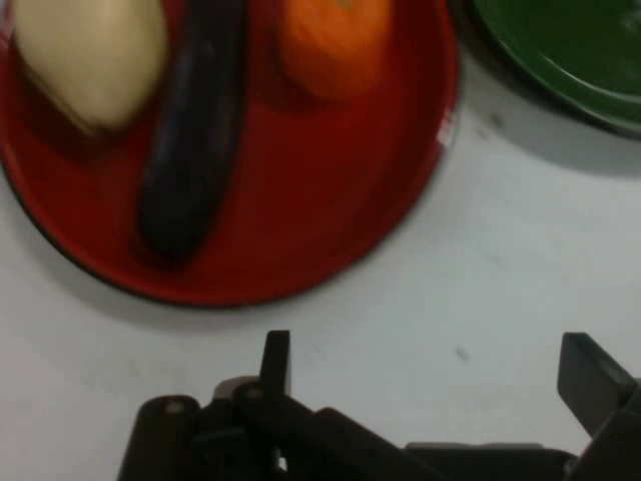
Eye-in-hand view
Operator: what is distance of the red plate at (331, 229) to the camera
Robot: roughly 31.9cm
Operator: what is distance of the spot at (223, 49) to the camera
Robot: roughly 31.1cm
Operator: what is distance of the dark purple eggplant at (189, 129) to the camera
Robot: roughly 29.9cm
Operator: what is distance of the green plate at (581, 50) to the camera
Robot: roughly 32.7cm
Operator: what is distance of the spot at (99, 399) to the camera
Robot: roughly 31.9cm
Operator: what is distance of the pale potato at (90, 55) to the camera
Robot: roughly 28.9cm
